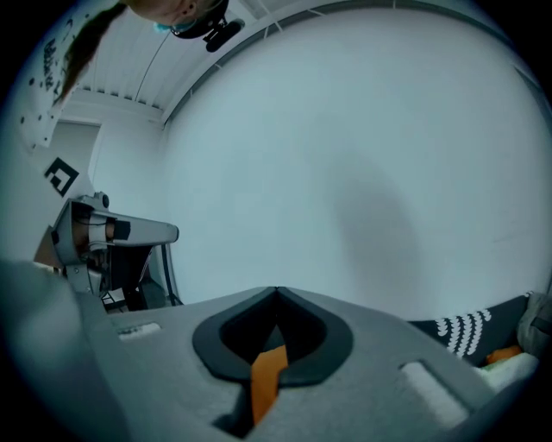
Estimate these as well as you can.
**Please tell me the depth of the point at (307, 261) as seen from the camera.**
Close to 48 cm.

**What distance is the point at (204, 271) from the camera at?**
The camera is 83 cm from the point at (204, 271).

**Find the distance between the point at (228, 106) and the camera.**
Its depth is about 70 cm.

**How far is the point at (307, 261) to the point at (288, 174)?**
Around 35 cm, point to point.

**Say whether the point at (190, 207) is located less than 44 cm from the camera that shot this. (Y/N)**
N

